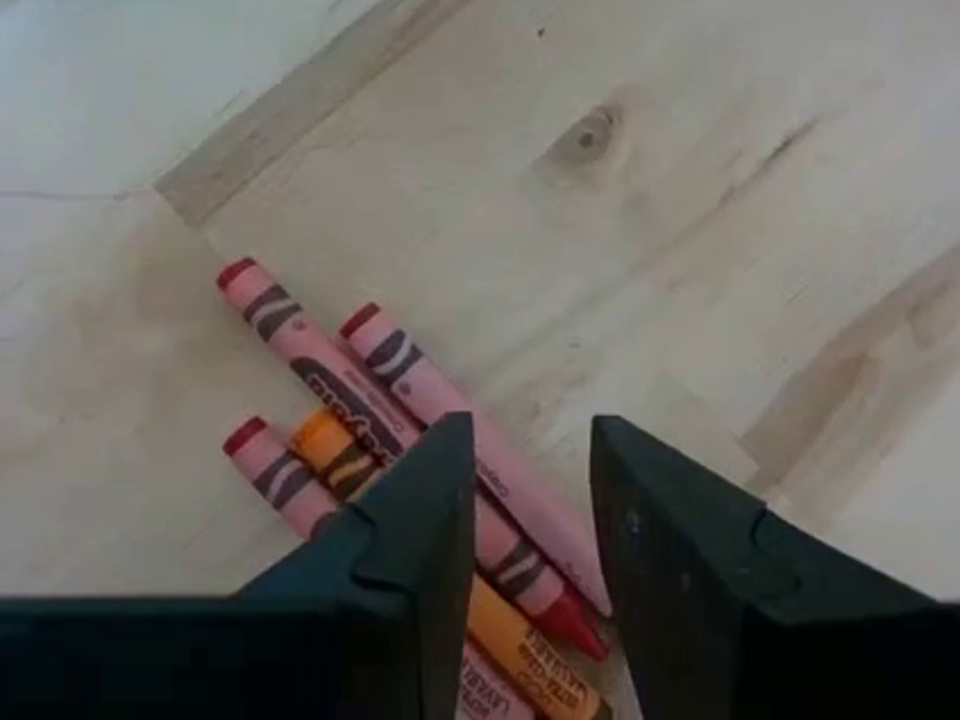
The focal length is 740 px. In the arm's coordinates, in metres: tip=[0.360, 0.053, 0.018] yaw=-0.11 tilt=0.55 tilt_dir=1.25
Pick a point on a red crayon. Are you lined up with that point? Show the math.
Red crayon: pixel (532, 584)
Spot straight below the gripper: (511, 447)
Offset right in the image ~ 0.003 m
Offset up in the image ~ -0.023 m
Image right, in the arm's axes = (cos(yaw), sin(yaw)) = (cos(-0.11), sin(-0.11)) = (0.994, -0.110)
Image up, in the arm's axes = (-sin(yaw), cos(yaw)) = (0.110, 0.994)
Move = offset right * image right + offset up * image up = 0.003 * (0.994, -0.110) + (-0.023) * (0.110, 0.994) = (0.000, -0.023) m
Target = tip + move = (0.360, 0.053) + (0.000, -0.023) = (0.360, 0.030) m
Length of the move = sqrt(0.000**2 + (-0.023)**2) = 0.023 m
Lined up (within 0.02 m)? 0.023 >= 0.02, so no
